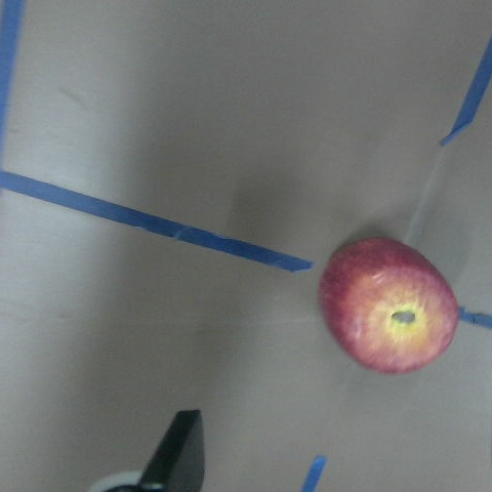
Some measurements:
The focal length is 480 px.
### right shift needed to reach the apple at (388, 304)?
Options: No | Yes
Yes

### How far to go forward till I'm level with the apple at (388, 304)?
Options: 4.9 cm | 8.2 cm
8.2 cm

